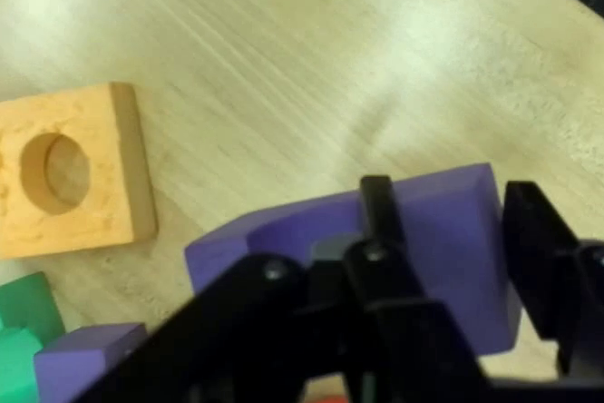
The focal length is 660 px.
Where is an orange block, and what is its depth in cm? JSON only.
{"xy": [41, 225], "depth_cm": 31.3}
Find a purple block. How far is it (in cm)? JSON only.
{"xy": [448, 200], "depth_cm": 15.3}
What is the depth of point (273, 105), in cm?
30.6
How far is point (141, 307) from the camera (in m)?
0.328
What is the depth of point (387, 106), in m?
0.295
